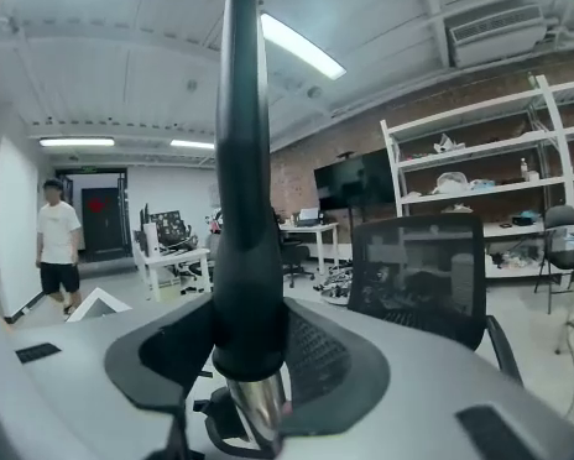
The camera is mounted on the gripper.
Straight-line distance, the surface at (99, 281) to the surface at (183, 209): 2.88 m.
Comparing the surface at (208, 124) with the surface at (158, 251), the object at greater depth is the surface at (208, 124).
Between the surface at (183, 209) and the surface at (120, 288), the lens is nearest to the surface at (120, 288).
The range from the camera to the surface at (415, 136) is 2.35 m.
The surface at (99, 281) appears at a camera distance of 2.69 m.
